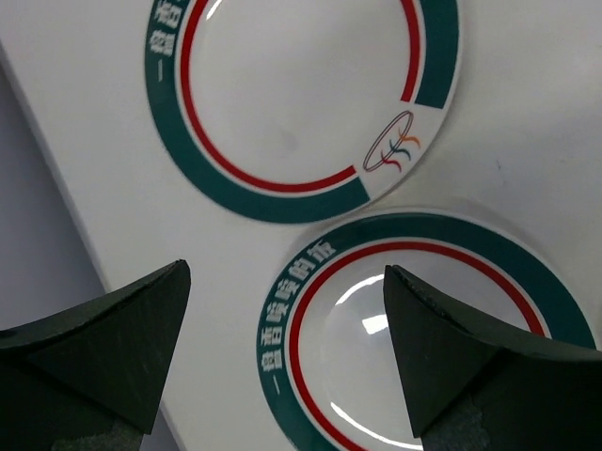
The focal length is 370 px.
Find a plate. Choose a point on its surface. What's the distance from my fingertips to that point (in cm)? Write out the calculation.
Where the fingertips would meet: pixel (285, 271), depth ≈ 14.9 cm
Plate: pixel (293, 107), depth ≈ 23.7 cm
Forward = object depth − fingertip depth = 23.7 − 14.9 = 8.8 cm
Right of the fingertips ≈ 0.2 cm
Down from the fingertips ≈ -9.5 cm
Straight-line distance = √(forward² + right² + down²) = √(8.8² + 0.2² + (-9.5)²) = 13.0 cm
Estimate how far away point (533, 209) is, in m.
0.205
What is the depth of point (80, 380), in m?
0.078
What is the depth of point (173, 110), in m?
0.253
